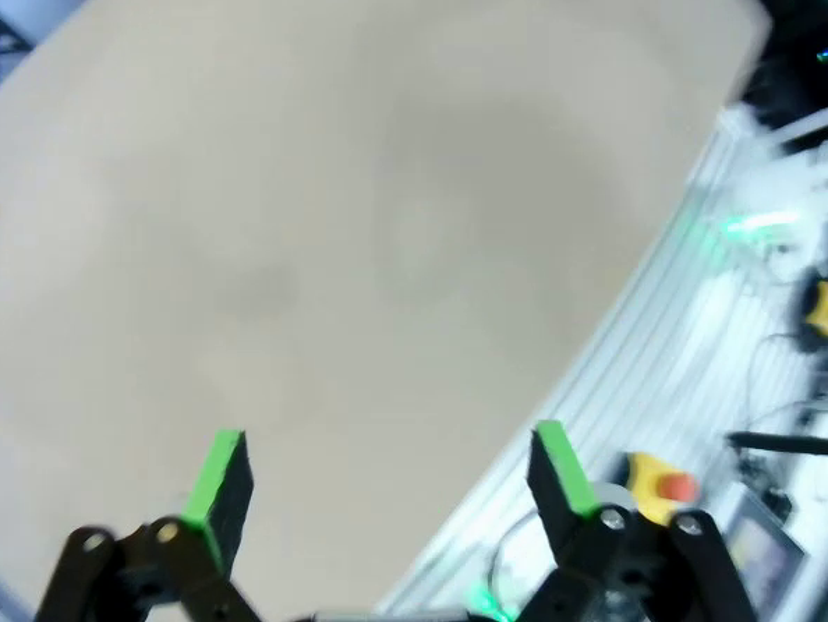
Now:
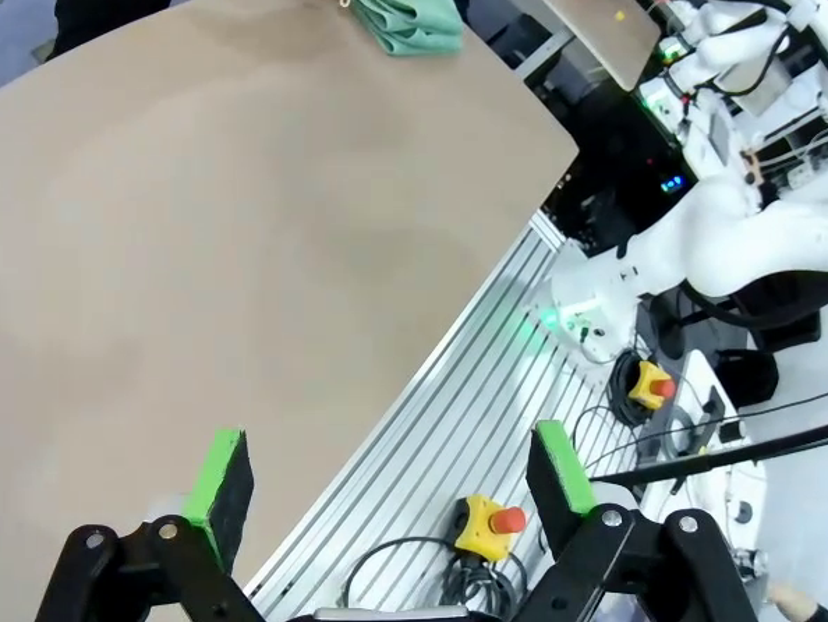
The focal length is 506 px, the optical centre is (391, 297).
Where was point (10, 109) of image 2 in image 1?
[51, 73]
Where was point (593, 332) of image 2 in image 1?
[777, 249]
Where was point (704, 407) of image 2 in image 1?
out of view
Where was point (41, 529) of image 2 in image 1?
hidden
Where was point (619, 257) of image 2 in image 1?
[810, 165]
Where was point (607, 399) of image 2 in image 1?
[785, 325]
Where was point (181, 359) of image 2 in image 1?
[304, 351]
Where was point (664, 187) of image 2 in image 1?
[819, 57]
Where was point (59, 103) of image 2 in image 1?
[109, 51]
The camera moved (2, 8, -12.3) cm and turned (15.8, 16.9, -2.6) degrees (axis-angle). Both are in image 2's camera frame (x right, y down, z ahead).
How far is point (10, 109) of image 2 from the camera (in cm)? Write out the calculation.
In image 1: (51, 73)
Lens distortion: too large to triangulate
Estimated depth ~ 42.9 cm
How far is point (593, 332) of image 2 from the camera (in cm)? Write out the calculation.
In image 1: (777, 249)
Lens distortion: too large to triangulate
Estimated depth ~ 91.3 cm
